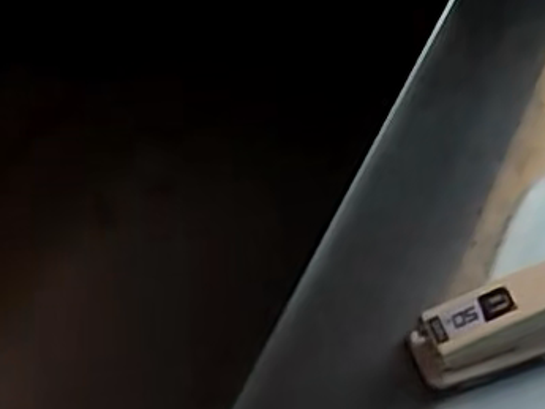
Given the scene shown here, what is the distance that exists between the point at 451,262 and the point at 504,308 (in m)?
0.071

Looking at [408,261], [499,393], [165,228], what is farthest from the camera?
[165,228]

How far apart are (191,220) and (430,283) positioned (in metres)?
1.246

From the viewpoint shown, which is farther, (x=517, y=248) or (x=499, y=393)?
(x=517, y=248)

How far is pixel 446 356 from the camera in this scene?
1.460 feet

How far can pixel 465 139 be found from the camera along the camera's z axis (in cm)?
56.1

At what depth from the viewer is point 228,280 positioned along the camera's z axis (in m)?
1.675

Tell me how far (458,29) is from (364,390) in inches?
10.78

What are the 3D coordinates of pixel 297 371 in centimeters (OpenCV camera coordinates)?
(1.2, 8.1, 48.0)

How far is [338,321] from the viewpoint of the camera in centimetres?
49.6

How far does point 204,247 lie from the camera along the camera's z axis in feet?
5.616

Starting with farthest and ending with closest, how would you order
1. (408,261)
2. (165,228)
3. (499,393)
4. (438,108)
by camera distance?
1. (165,228)
2. (438,108)
3. (408,261)
4. (499,393)

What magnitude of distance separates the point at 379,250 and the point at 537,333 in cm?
10.0

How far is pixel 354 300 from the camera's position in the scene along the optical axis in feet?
1.653

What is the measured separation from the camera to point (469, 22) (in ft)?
2.077

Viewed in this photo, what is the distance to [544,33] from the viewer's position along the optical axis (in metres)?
0.616

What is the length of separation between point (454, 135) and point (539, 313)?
0.488ft

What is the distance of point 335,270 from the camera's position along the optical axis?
1.712 ft

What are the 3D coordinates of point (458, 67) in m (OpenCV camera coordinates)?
(0.114, -0.085, 0.599)

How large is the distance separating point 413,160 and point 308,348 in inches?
5.33

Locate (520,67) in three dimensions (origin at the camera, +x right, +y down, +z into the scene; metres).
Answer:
(0.153, -0.085, 0.597)
